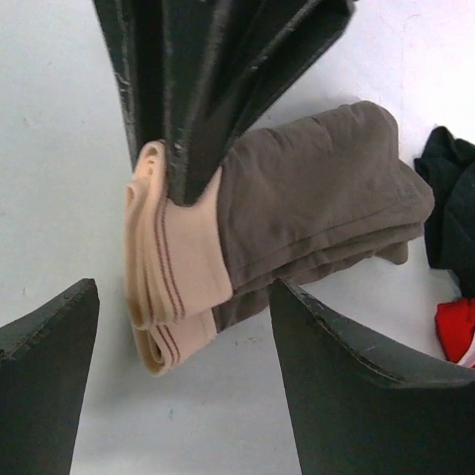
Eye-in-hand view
Question: If the two vertical halves of the frame changed places, would the part of the brown fabric at 321,194 be found to the right of the centre line?
Answer: No

Question: For someone looking through this camera's viewfinder, is the brown fabric at 321,194 on their right or left?
Answer: Right

